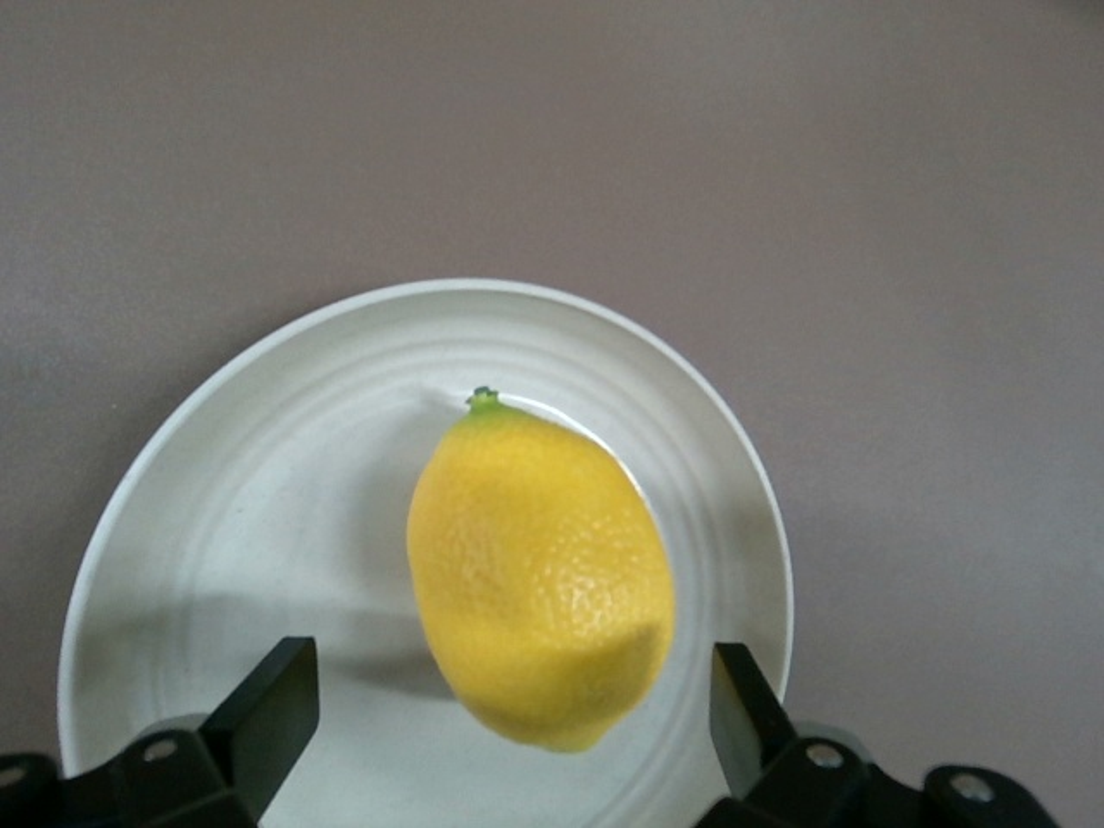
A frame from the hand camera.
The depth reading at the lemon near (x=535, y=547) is 0.141 m.
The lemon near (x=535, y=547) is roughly 0.067 m across.
